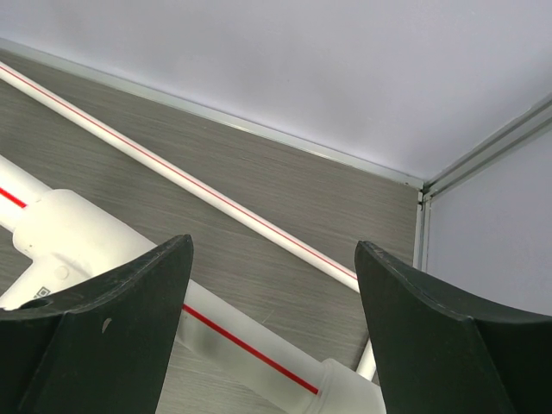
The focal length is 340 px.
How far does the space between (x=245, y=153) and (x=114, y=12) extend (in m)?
0.300

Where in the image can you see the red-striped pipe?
(104, 250)

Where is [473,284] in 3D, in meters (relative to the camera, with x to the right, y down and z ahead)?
(0.304, 0.120, 0.518)

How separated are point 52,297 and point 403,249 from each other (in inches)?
24.30

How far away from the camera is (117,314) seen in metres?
0.084

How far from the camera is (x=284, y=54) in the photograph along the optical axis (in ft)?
1.678

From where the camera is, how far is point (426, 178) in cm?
70.1

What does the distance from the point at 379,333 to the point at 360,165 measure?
1.943 feet

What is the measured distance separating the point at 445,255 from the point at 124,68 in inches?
26.76

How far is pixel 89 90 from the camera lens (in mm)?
610

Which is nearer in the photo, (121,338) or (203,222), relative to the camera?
(121,338)

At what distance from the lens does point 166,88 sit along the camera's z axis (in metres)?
0.640

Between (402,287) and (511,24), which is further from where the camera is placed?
(511,24)

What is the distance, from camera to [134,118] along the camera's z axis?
1.992ft

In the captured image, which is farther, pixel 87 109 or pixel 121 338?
pixel 87 109

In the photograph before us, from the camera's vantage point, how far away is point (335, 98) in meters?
0.566

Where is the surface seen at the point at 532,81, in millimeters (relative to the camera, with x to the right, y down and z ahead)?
(347, -170, 454)

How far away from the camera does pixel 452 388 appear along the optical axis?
0.068m
